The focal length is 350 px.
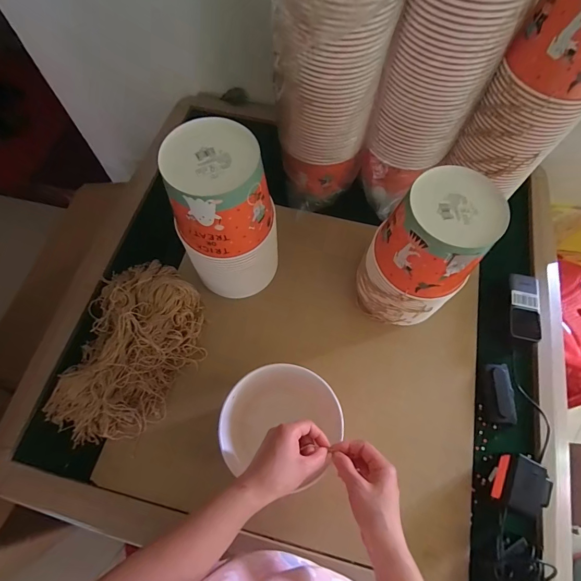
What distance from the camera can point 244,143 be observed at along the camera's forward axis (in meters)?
0.46

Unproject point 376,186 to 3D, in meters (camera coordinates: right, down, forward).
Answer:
(0.180, -0.217, 0.729)

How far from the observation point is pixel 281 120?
61.7 centimetres

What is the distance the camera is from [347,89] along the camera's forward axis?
0.52 m

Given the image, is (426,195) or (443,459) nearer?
(426,195)

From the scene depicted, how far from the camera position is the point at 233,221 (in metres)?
0.47

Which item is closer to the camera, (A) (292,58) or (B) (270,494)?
(B) (270,494)

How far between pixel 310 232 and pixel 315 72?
32.5 centimetres

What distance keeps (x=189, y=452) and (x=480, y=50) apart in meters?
0.76

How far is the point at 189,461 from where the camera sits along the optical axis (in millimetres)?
610

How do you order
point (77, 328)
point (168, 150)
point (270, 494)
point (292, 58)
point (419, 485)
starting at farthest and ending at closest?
1. point (77, 328)
2. point (419, 485)
3. point (292, 58)
4. point (168, 150)
5. point (270, 494)

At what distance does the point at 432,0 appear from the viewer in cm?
44.4

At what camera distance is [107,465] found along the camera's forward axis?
562mm

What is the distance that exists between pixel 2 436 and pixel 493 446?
2.672ft

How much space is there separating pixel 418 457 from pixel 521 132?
0.55 metres

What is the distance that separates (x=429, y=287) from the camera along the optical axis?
517 millimetres

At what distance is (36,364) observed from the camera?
0.62 m

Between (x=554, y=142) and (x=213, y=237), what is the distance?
1.906ft

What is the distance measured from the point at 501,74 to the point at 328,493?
701mm

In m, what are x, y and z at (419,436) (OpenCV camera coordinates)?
(0.218, 0.247, 0.590)

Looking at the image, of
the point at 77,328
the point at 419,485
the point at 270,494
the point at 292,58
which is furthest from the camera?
the point at 77,328

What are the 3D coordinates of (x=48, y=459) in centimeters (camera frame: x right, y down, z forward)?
(-40.3, 28.1, 58.2)
